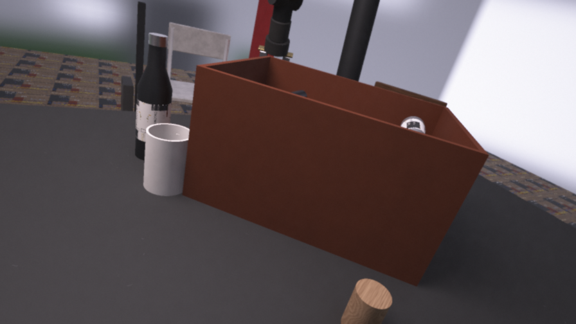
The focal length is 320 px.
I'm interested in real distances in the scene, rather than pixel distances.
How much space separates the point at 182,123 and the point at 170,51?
164.1 centimetres

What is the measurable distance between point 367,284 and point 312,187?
15.3 centimetres

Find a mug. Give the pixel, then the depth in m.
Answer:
[165,159], 0.500 m

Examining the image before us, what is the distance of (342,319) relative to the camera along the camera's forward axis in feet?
1.247

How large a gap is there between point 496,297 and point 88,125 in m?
0.835

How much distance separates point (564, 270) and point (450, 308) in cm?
34.3

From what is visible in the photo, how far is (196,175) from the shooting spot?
1.706ft

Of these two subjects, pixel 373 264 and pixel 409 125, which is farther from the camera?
pixel 409 125

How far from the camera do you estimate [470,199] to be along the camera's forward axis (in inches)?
32.25

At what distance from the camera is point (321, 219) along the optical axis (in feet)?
1.579

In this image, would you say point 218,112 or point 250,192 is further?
point 250,192

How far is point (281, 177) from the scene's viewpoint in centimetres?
47.6

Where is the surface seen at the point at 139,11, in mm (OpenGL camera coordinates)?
(-1020, 1037, -2192)

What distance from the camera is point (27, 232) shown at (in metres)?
0.397

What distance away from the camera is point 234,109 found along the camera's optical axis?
0.459 meters

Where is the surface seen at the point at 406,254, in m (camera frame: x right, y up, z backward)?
(0.172, -0.133, -0.461)

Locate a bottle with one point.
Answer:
(153, 92)

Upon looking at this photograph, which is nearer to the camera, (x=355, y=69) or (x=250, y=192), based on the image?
(x=250, y=192)

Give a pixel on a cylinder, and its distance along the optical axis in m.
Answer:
[367,303], 0.345 m

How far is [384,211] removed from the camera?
44.7 centimetres
